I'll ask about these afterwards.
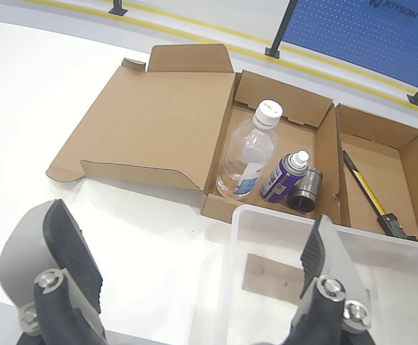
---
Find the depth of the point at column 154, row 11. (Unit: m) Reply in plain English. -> Estimated at 2.4 meters.
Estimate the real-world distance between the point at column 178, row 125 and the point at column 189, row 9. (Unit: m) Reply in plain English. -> Estimated: 2.3 meters.
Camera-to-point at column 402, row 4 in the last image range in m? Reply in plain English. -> Estimated at 1.9 meters.
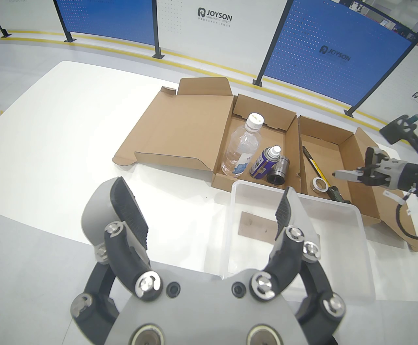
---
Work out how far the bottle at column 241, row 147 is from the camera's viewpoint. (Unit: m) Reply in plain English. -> It's about 0.3 meters away.
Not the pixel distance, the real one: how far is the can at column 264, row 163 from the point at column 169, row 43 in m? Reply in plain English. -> About 2.6 meters, straight-line.
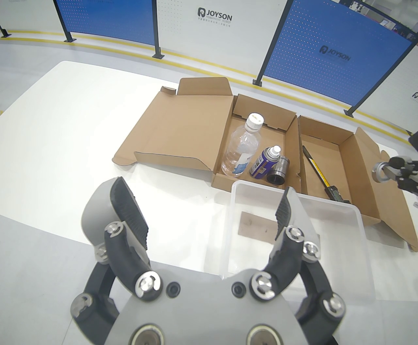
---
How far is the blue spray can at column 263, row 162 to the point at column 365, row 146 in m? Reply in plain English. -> Roughly 0.4 meters in a straight line.
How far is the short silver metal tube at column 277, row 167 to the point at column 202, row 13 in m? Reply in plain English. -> Somewhere around 2.3 meters.
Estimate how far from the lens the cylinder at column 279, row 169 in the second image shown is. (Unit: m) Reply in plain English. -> Maybe 0.4 meters.
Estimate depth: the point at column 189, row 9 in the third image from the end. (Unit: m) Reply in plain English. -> About 2.3 meters from the camera.
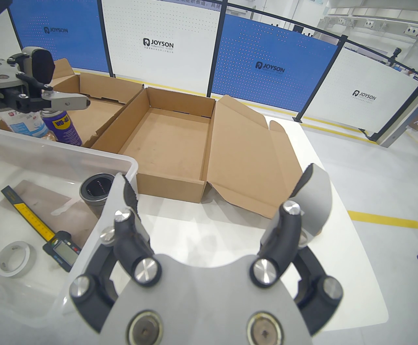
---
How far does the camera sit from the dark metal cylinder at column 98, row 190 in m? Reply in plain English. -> Approximately 0.2 meters.
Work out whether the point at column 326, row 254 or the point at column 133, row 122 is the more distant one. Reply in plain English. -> The point at column 133, row 122 is further away.
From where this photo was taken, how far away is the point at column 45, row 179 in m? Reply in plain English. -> It's about 0.3 meters away.
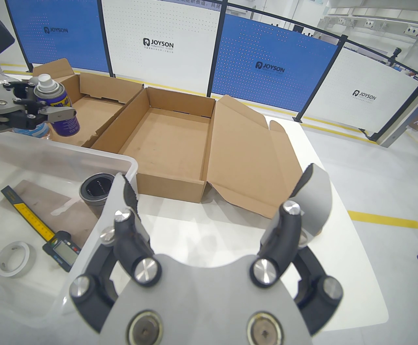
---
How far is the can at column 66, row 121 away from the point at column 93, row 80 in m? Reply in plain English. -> Roughly 0.3 meters in a straight line.
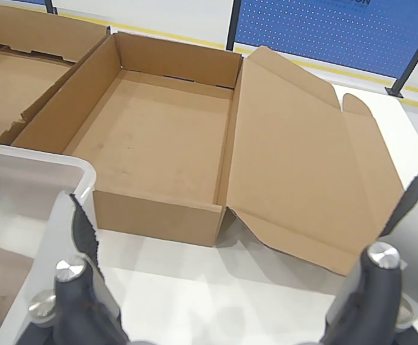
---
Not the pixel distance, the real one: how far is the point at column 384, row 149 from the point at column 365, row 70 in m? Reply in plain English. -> Looks like 2.3 meters.
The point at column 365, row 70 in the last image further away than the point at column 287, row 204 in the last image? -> Yep.
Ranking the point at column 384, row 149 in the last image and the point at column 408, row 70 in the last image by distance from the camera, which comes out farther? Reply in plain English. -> The point at column 408, row 70 in the last image sits farther back.
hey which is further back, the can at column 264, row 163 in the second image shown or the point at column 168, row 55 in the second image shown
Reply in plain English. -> The point at column 168, row 55 in the second image shown.
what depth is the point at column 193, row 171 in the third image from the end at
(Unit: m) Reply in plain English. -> The camera is 0.4 meters from the point at column 193, row 171 in the third image from the end.
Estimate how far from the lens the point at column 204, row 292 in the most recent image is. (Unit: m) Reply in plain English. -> The point at column 204, row 292 in the most recent image sits about 0.3 meters away.
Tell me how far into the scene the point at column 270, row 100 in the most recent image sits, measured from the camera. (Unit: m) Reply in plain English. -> It's about 0.4 meters away.
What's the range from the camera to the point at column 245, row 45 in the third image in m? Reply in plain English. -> Approximately 1.9 meters.
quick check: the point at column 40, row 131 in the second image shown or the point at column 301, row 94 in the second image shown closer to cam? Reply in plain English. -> The point at column 40, row 131 in the second image shown is in front.
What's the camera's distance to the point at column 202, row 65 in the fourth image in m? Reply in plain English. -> Its depth is about 2.1 meters.
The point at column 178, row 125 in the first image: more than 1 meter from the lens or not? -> Nope.
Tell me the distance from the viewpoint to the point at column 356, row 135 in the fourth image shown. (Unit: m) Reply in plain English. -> About 2.4 meters.
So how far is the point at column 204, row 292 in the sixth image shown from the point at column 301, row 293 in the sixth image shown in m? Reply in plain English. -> They're about 0.1 meters apart.
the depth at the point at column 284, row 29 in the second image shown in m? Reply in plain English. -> The depth is 1.6 meters.
